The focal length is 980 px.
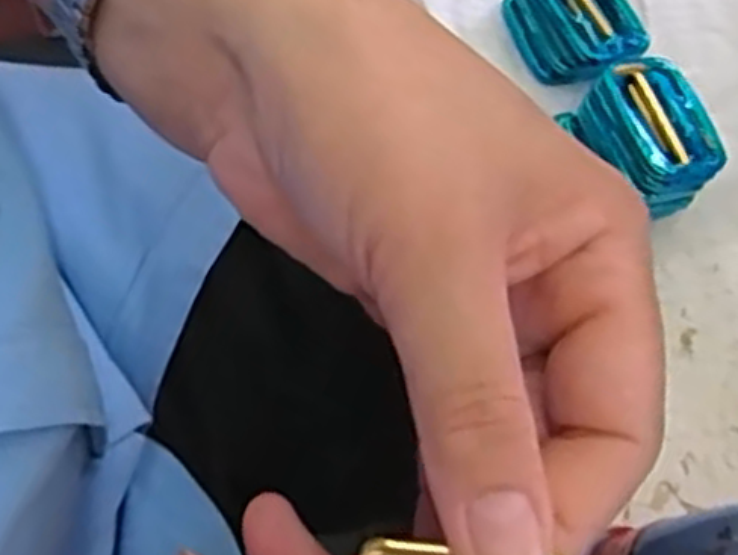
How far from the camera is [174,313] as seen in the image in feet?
1.223

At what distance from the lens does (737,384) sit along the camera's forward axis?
33.0cm

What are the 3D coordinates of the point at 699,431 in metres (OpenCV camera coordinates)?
(0.102, 0.046, 0.322)

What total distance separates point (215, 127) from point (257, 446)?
18.1cm

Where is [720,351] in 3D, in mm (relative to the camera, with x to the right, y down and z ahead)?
(113, 23, 333)

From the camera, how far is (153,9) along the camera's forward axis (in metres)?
0.228

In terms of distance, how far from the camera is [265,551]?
239 millimetres

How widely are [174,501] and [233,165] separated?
177mm

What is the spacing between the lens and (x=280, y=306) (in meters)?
0.399

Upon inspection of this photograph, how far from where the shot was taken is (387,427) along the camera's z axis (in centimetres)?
38.5

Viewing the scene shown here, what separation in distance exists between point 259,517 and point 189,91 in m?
0.104

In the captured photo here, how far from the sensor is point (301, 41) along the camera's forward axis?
20.3 centimetres

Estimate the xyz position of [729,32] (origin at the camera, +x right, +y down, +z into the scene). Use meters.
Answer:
(0.139, -0.095, 0.382)

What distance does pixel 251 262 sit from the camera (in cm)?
40.1

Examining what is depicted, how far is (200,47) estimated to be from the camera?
0.726 ft

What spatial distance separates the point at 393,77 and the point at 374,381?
0.670 feet

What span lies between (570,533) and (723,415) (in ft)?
0.442

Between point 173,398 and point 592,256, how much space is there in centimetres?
21.0
